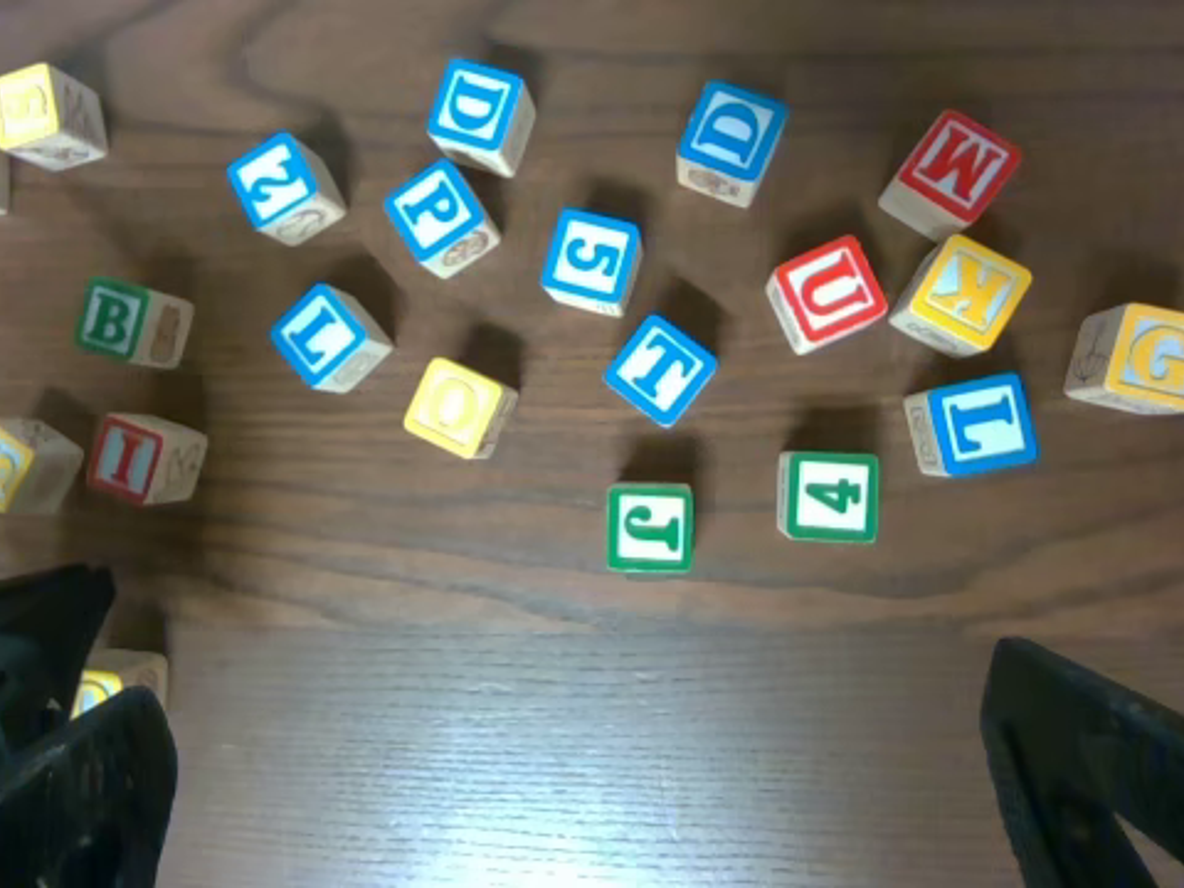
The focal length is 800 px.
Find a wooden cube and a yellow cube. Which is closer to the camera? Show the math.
Wooden cube: pixel (45, 107), depth ≈ 32.7 cm
Yellow cube: pixel (970, 282), depth ≈ 27.0 cm
Comparison: 27.0 < 32.7
Closer to the camera: yellow cube
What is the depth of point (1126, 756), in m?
0.071
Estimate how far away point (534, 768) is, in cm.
32.1
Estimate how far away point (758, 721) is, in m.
0.308
